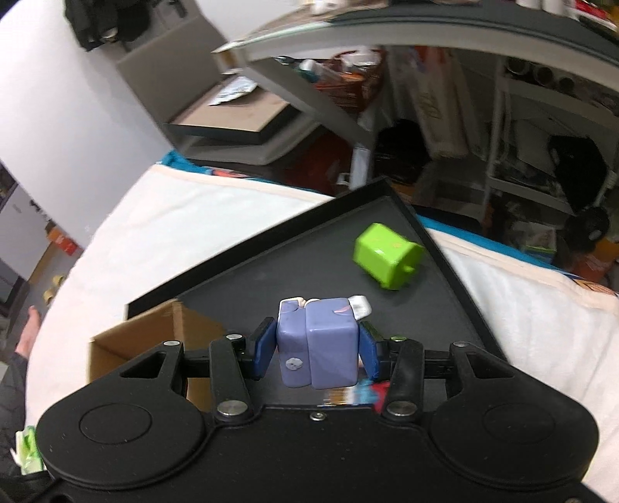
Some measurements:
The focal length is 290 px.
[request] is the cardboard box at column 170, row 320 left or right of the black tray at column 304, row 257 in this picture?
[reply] Left
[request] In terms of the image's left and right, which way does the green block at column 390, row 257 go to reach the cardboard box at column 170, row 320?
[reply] Left
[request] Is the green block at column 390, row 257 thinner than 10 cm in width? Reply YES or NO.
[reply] YES
